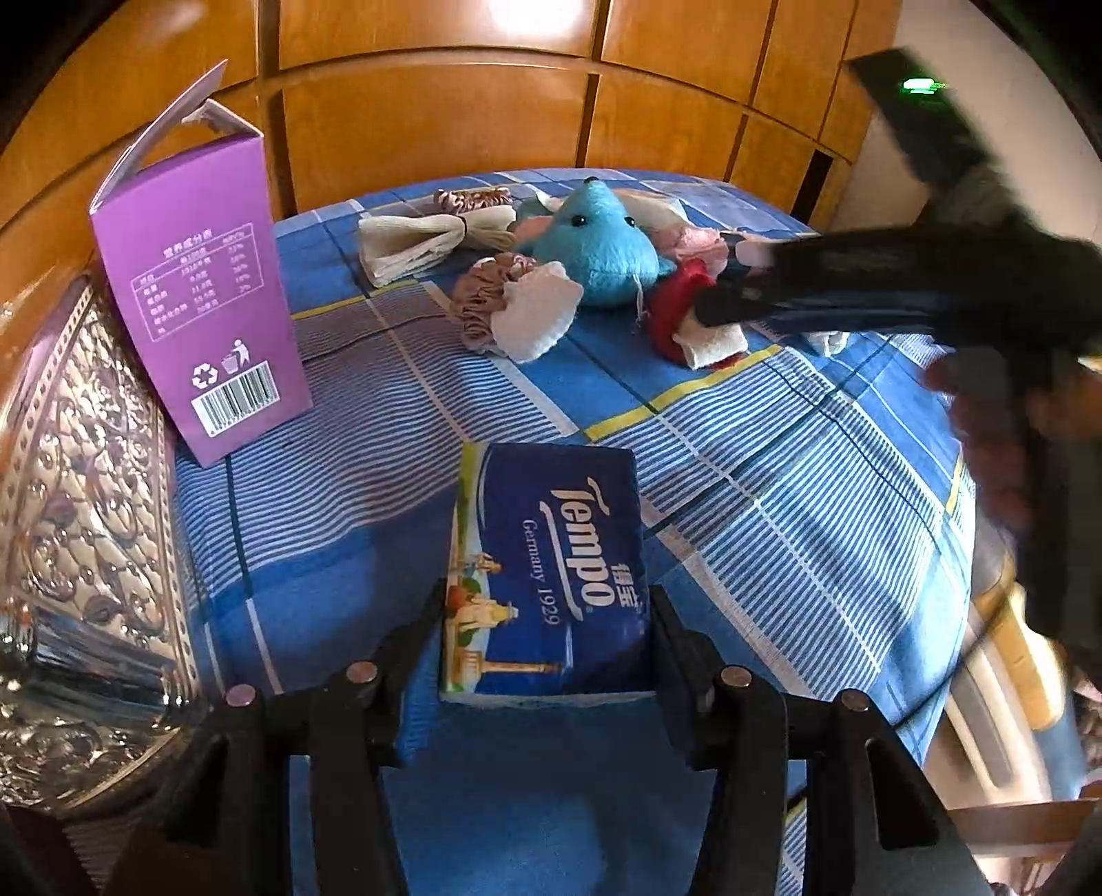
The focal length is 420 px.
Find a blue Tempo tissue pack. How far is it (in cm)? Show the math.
Pixel: (547, 565)
Endpoints: (448, 571), (647, 580)
Size in the image = √((647 − 448)² + (580 − 571)²) = 199 px
Real size ≈ 4.9 cm
Distance from the camera = focal length × real size / size in the image = 420 × 4.9 / 199 = 10.3 cm
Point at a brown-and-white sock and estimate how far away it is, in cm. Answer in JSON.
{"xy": [513, 309], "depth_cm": 15.9}
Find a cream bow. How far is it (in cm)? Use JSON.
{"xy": [427, 238], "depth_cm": 22.6}
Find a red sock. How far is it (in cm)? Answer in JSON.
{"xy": [671, 313], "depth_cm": 19.4}
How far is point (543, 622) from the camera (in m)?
0.094
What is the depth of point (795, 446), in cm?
17.7
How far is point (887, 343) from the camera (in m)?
0.280
